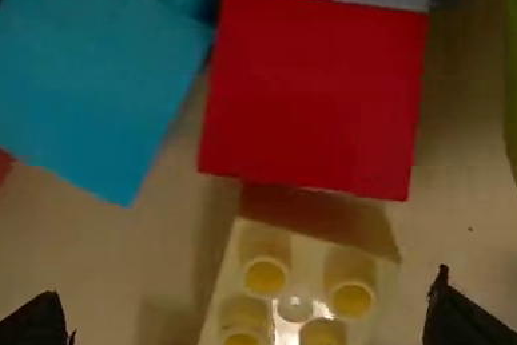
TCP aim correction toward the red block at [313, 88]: Right: 1.0 cm; up: 4.3 cm.
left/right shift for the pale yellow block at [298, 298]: Right: 1.0 cm.
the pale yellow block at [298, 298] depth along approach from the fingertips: 0.8 cm.
